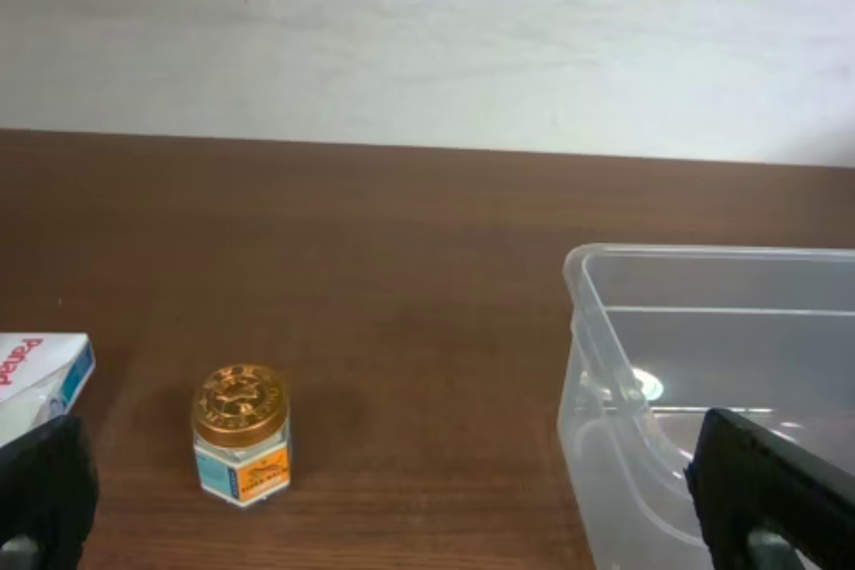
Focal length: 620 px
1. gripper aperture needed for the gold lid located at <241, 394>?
3.9 centimetres
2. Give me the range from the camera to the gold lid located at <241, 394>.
26.2 centimetres
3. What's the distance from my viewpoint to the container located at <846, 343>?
30.8 centimetres
